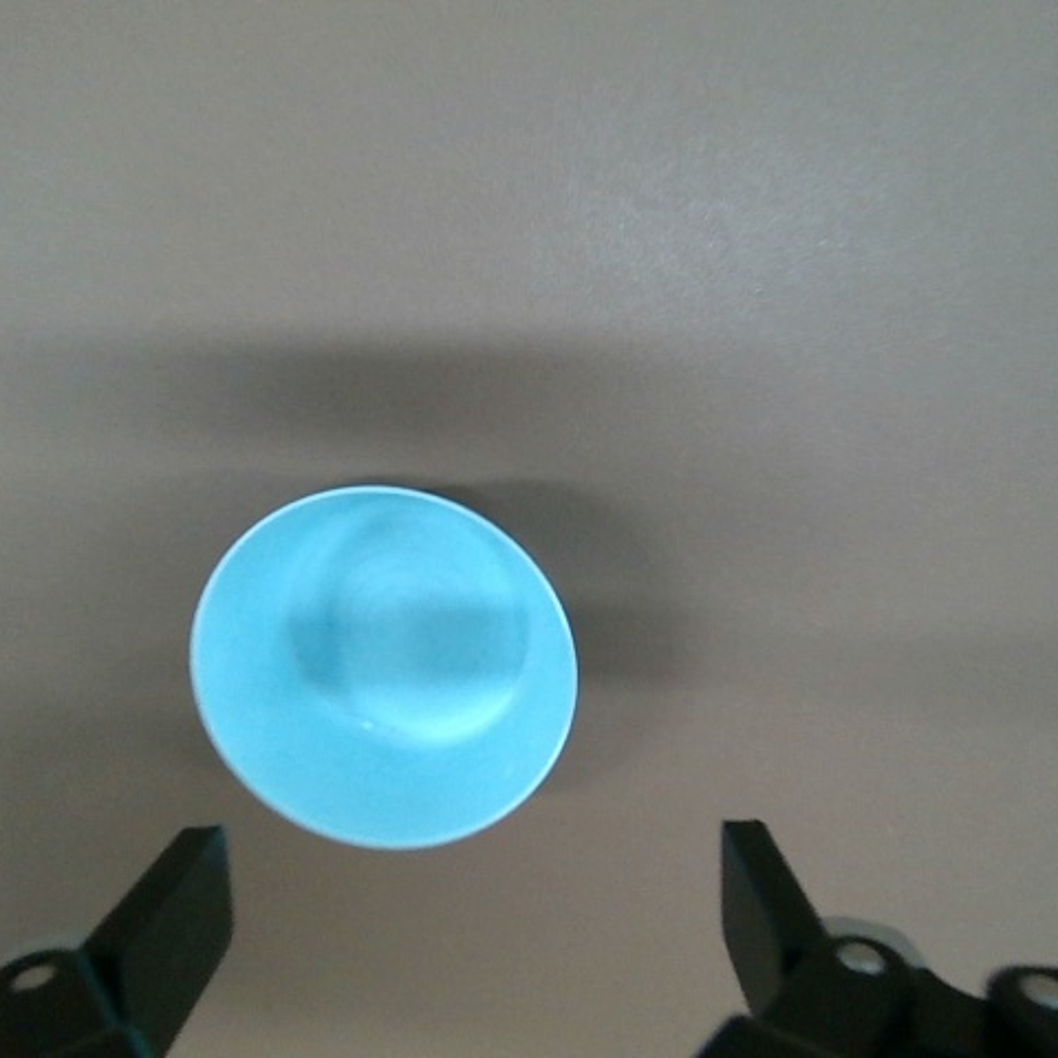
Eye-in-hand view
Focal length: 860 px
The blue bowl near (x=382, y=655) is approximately 0.124 m in width.
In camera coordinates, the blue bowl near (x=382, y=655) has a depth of 0.317 m.
